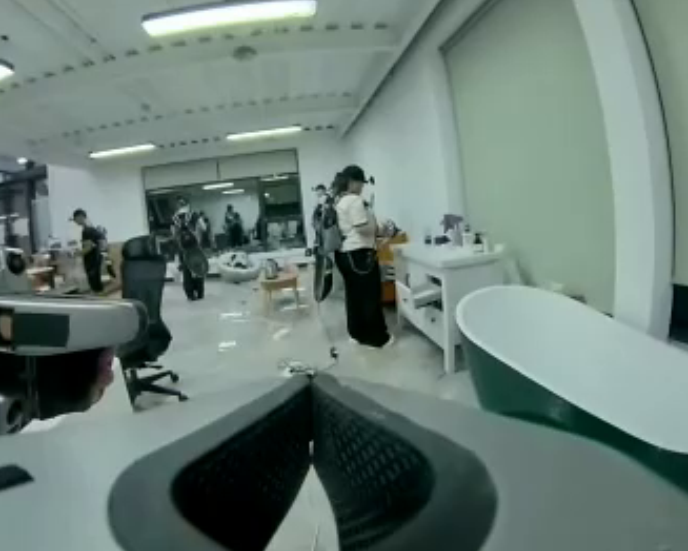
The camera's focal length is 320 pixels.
Input: Compare the depth of pixel 93,211 and pixel 396,377; which is closer to the camera?
Output: pixel 396,377
Input: Compare the depth of pixel 588,280 and pixel 221,125; which is closer to the camera?
Output: pixel 588,280
Input: Compare the depth of pixel 442,26 and pixel 280,345; which is closer to the camera?
Output: pixel 442,26
Input: How far into the scene is pixel 53,59, counting from the camera, in feet?
Output: 5.7 ft
Input: For the log: distance between pixel 53,59 and pixel 588,280, in feet?
Output: 14.3 ft
Input: Report the point-to-point distance between pixel 93,211 and pixel 221,125. Give it in feet.
Output: 8.6 ft
